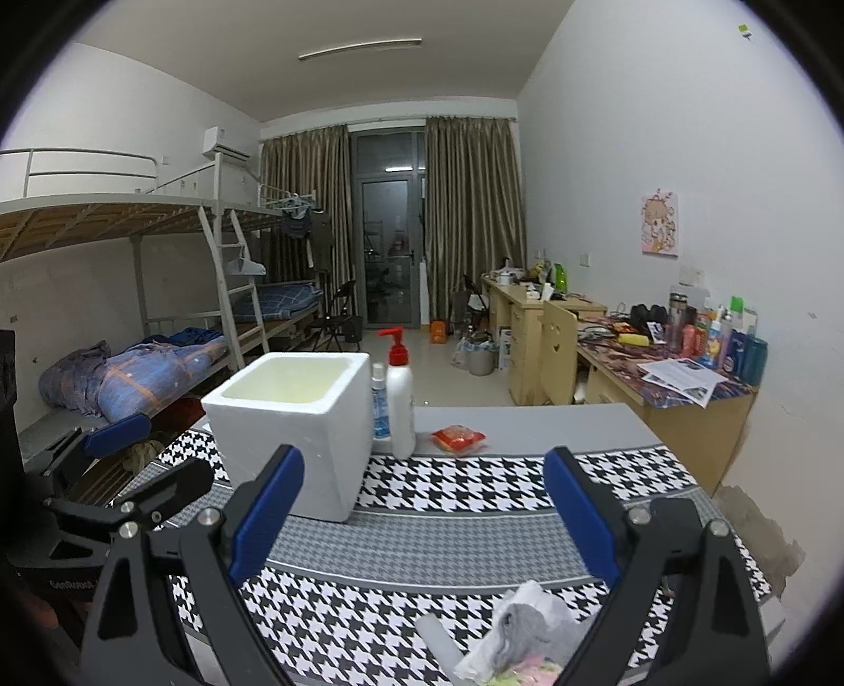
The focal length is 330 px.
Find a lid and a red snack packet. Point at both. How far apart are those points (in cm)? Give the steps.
Lid: pixel (396, 355), depth ≈ 45.1 cm
Red snack packet: pixel (455, 439), depth ≈ 49.4 cm
Difference across the image ≈ 15.6 cm
Depth difference = 49.4 − 45.1 = 4.3 cm
Straight-line distance = √(difference across the image² + depth difference²) = √(15.6² + 4.3²) = 16.2 cm
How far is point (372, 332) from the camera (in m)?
4.14
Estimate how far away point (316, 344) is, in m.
3.29
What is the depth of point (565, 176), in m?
2.17
